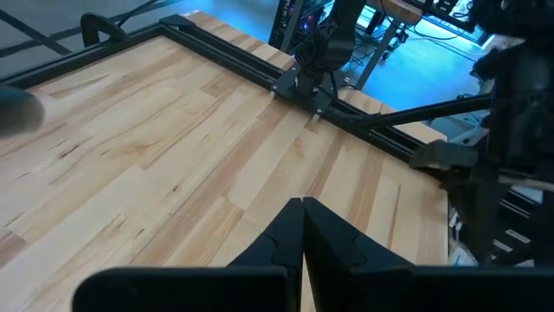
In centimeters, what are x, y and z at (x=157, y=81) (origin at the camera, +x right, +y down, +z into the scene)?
(-23.7, -15.2, 54.7)

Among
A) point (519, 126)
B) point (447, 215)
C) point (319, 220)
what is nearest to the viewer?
point (319, 220)

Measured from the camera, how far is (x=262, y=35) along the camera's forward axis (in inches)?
105.92

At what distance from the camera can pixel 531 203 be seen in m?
0.579

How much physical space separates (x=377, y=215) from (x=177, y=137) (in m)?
0.362

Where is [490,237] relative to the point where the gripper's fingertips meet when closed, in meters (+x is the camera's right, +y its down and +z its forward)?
(0.169, 0.048, 0.125)

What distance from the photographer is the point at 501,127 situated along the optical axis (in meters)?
0.246

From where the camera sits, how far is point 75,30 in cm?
195.5

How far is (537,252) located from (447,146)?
0.551 meters

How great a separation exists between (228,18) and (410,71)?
6.429 ft

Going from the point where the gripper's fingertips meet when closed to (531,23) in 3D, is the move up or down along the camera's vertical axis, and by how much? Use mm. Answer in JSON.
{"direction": "up", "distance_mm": 133}

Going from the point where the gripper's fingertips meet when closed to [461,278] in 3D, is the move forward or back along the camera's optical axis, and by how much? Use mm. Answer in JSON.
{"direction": "back", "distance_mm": 75}

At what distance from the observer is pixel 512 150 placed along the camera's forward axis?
23.4 cm

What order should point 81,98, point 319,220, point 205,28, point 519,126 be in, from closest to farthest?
point 319,220, point 519,126, point 81,98, point 205,28

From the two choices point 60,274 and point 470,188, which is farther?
point 60,274

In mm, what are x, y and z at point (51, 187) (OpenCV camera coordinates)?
(-290, 37, 353)

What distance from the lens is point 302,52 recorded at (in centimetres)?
55.0

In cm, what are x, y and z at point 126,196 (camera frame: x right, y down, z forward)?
(-20.4, 5.0, 37.4)

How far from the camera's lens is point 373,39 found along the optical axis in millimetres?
2721

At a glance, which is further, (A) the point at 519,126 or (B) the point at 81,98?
(B) the point at 81,98

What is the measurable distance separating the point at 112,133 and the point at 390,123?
0.498 meters

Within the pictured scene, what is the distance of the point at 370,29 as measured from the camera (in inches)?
108.99

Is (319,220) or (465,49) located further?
(465,49)

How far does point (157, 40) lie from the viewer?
0.640 meters

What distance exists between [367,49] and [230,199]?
8.412 feet

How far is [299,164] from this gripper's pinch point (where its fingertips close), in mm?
395

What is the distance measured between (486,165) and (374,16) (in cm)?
295.7
